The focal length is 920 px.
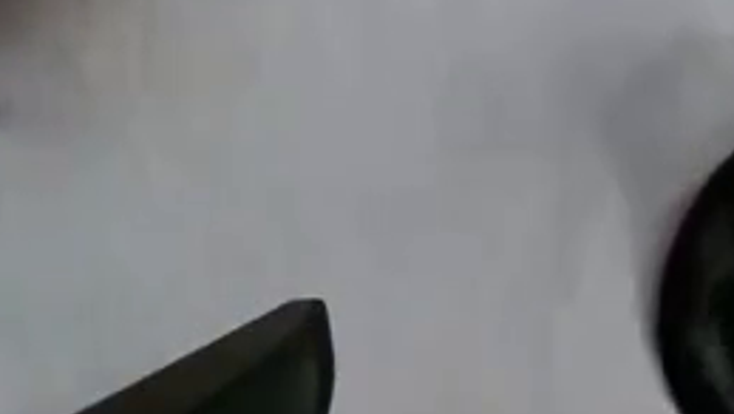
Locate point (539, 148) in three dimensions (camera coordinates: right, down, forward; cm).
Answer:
(4.8, -1.6, 25.7)

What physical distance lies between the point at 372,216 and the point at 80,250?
0.09 m

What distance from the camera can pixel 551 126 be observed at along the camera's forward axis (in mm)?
255

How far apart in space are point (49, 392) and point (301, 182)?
10.5 cm

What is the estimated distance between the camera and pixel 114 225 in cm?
29.2

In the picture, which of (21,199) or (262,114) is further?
(21,199)

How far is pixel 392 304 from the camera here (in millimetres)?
276

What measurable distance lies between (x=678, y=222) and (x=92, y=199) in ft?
0.56

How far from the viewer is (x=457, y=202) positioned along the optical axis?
0.871ft

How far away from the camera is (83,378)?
0.30m

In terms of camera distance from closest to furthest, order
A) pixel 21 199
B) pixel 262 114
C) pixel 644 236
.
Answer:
pixel 644 236 < pixel 262 114 < pixel 21 199

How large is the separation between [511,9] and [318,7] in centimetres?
5.3

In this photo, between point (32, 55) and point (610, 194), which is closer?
point (610, 194)

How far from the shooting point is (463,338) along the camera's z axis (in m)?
0.27

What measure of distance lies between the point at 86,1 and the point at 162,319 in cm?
9.3

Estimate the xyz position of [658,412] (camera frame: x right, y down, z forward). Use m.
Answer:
(0.085, 0.061, 0.263)

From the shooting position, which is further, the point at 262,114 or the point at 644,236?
the point at 262,114

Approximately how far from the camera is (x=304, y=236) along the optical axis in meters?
0.28

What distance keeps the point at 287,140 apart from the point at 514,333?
0.279 ft

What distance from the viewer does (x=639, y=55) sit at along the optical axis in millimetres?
245

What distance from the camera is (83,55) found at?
284 mm

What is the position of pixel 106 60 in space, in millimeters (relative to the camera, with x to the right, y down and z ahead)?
(-71, -41, 283)

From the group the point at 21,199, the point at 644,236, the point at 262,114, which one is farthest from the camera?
the point at 21,199
